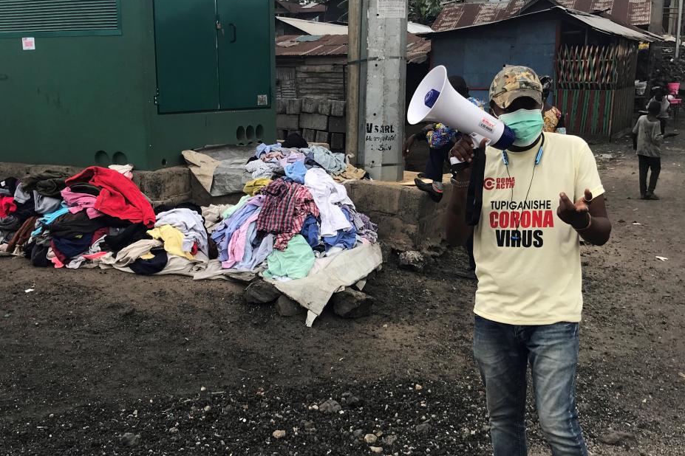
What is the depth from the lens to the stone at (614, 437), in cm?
383.0
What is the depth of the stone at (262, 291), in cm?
509.0
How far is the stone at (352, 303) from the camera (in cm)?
505.5
